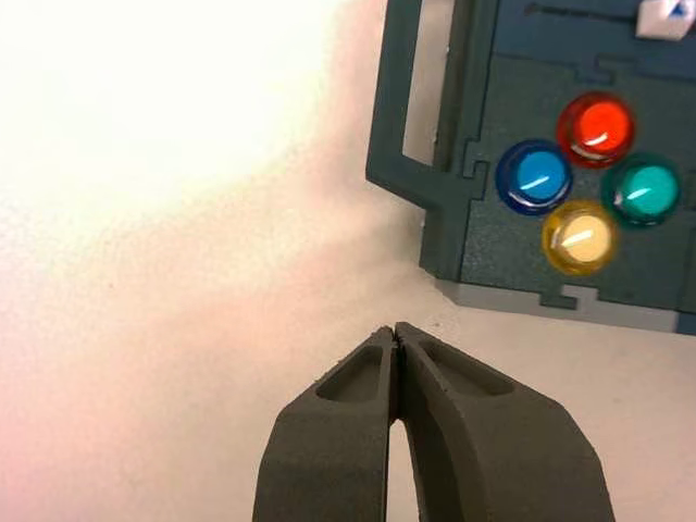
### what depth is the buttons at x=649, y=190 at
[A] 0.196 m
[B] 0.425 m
[A] 0.196 m

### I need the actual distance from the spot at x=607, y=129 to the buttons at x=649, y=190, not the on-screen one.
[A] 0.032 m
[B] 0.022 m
[A] 0.032 m

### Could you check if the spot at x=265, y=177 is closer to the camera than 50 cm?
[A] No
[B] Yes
[B] Yes

